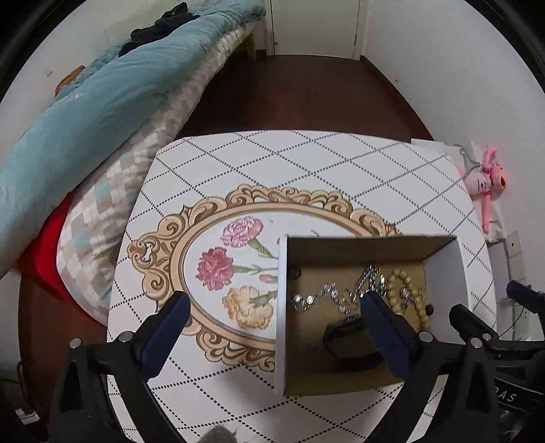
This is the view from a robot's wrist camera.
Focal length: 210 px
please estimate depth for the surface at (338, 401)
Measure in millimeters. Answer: 156 mm
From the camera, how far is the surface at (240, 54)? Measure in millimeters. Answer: 1504 mm
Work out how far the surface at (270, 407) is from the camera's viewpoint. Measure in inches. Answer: 6.2 in
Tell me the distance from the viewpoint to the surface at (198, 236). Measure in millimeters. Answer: 243 mm
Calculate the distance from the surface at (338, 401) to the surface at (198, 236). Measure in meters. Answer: 0.250 m
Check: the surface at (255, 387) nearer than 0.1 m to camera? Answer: No
